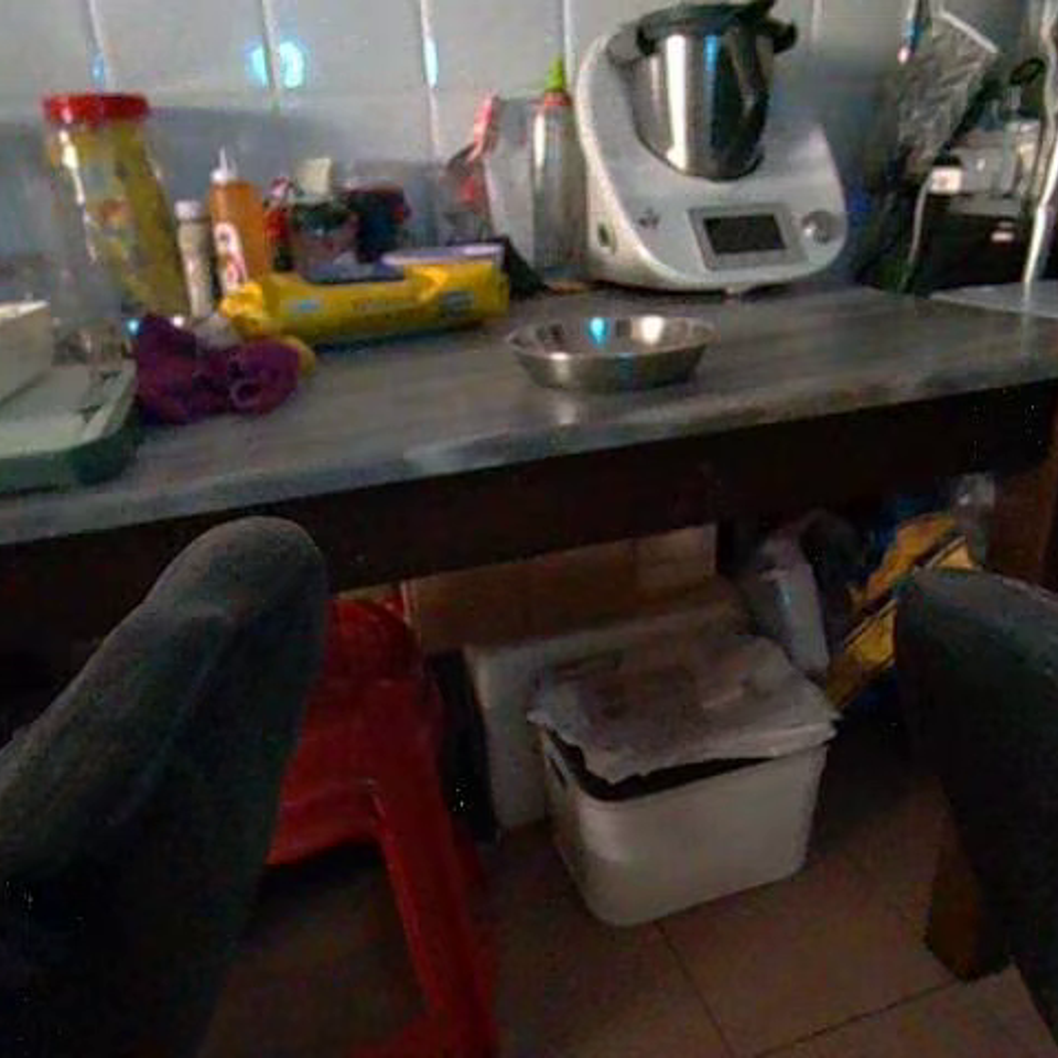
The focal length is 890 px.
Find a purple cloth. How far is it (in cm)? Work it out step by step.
Location: (188, 384)
Endpoints: (138, 364), (287, 396)
Size in the image = √((287 − 138)² + (396 − 364)²) = 152 px
True size ≈ 10.8 cm
Distance = focal length × true size / size in the image = 890 × 10.8 / 152 = 63.2 cm
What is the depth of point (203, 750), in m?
0.07
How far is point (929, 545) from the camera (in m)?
1.06
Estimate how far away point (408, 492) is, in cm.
54.6
